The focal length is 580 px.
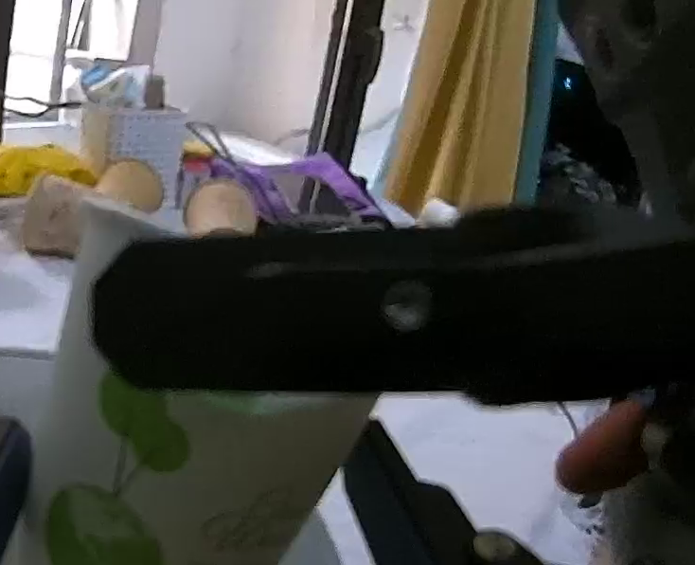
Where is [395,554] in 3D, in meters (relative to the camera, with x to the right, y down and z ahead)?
(0.011, 0.049, 0.099)

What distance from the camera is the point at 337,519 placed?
31.3cm

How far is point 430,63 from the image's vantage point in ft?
4.36

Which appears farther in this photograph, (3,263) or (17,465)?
(3,263)

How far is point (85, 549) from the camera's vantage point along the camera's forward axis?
9.5 centimetres

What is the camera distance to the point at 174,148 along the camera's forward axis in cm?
61.3

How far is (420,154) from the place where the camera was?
143.5 cm

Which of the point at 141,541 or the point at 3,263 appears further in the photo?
the point at 3,263

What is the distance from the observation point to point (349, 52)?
1255 mm

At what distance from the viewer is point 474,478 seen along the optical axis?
15.58 inches

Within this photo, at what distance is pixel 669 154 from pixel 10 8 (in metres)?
0.68

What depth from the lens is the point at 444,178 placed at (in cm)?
140.6

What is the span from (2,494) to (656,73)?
17.3 cm

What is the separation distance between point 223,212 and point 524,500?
14.33 inches

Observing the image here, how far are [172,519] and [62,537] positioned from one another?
0.03 meters

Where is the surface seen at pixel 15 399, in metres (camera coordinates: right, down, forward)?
(-0.199, 0.073, 0.307)

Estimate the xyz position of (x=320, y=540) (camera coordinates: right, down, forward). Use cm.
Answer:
(-0.8, 13.7, 29.2)

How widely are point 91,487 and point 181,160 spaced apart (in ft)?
1.93

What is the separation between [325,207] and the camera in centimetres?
72.7

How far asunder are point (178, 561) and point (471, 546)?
0.173ft
